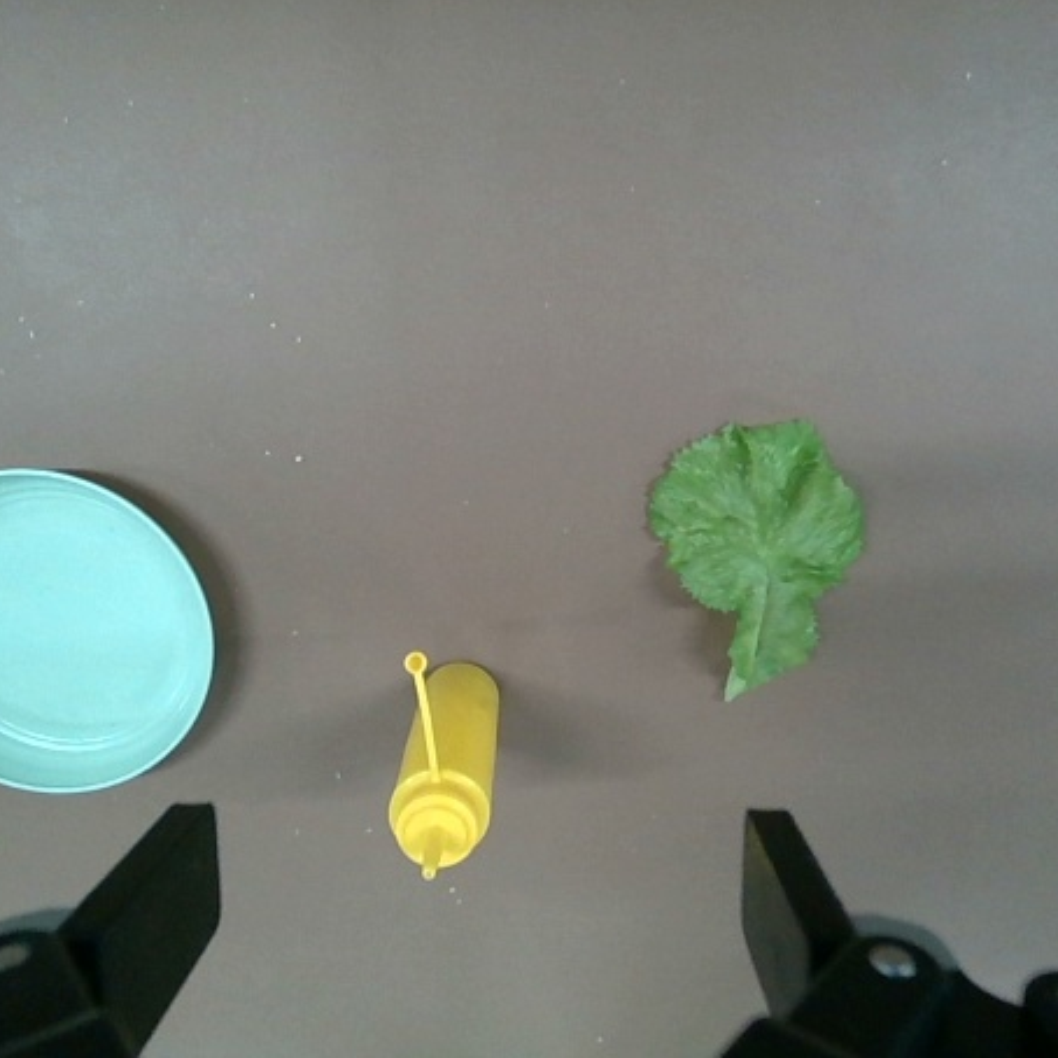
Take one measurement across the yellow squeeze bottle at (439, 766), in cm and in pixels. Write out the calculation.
Real span ≈ 4.5 cm
Edges: (402, 763), (495, 773)
Span in the image = √((495 − 402)² + (773 − 763)²) = 94 px
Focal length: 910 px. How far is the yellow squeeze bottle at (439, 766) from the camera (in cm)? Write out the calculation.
Depth = focal length × real span / span in the image = 910 × 4.5 / 94 = 43.6 cm
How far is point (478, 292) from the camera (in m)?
0.508
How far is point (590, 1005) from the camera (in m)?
0.606
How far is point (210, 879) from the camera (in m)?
0.149
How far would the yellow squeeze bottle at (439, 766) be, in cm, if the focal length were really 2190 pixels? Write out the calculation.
Depth = focal length × real span / span in the image = 2190 × 4.5 / 94 = 104.8 cm
